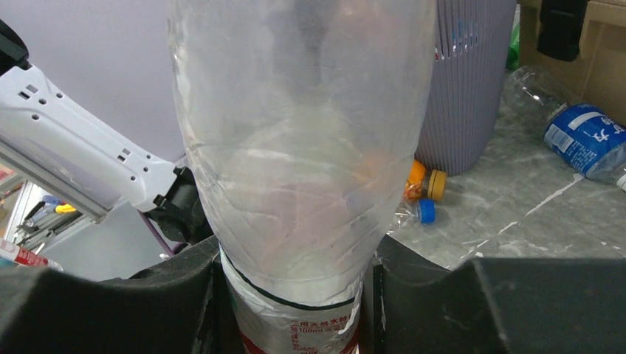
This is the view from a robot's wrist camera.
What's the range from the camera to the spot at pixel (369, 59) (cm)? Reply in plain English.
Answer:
It's 6.2cm away.
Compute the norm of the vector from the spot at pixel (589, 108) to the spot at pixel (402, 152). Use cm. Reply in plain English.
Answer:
Close to 43.3cm.
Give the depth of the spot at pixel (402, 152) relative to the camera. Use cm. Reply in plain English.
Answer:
It's roughly 7.5cm from the lens.
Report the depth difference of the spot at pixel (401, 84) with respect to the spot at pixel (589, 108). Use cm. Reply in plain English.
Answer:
My estimate is -30.9cm.
